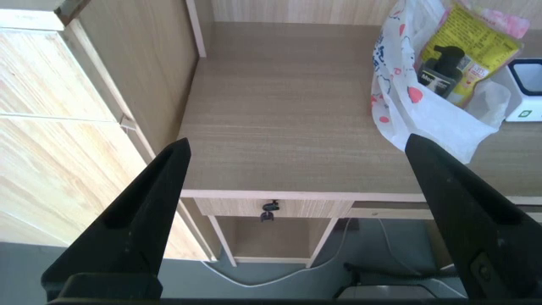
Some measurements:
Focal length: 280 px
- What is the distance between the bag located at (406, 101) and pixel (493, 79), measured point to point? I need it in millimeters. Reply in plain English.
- Somewhere around 235 mm.
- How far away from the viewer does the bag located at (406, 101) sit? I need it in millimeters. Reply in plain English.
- 439 mm.
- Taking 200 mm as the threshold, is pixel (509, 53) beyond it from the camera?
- Yes.
